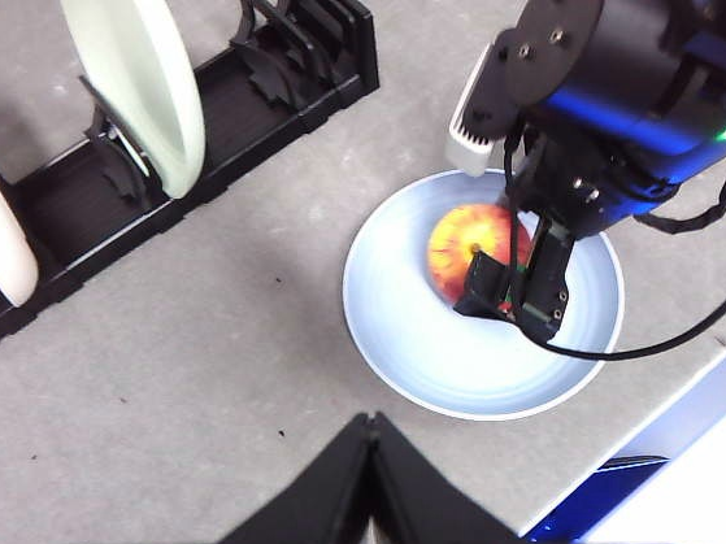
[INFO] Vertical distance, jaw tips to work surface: 29.3cm
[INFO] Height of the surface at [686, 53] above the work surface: 25.2cm
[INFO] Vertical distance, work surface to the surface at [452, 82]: 0.0cm
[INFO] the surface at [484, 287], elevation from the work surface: 6.6cm
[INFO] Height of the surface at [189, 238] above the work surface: 0.0cm
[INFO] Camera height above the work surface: 41.8cm
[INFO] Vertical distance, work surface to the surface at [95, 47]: 7.5cm
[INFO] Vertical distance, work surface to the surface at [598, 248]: 1.9cm
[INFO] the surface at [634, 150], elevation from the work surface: 20.5cm
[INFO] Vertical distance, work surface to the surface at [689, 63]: 25.0cm
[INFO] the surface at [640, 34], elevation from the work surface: 25.6cm
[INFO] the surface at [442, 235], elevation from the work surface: 4.8cm
